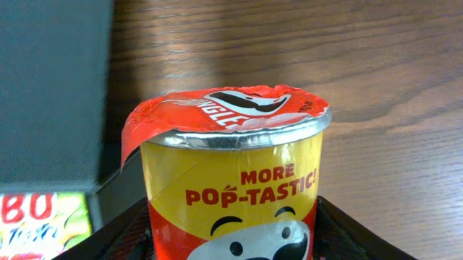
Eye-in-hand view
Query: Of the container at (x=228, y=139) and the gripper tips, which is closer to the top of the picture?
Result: the container at (x=228, y=139)
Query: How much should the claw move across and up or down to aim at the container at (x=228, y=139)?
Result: right by 0 mm and up by 45 mm
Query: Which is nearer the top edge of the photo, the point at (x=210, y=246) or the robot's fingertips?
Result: the robot's fingertips
